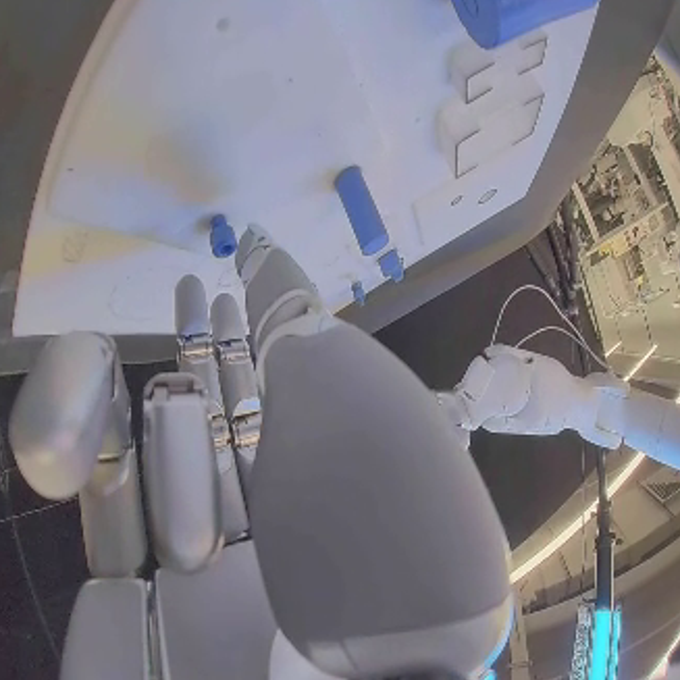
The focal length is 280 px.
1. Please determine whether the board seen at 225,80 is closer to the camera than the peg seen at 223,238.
yes
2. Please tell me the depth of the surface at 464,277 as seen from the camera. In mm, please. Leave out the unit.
691
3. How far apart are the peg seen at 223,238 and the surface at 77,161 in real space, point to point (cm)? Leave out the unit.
7.4
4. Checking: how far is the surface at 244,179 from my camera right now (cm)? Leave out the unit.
13.2
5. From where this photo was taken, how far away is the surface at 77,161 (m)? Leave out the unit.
0.069
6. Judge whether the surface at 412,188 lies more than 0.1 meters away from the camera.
yes
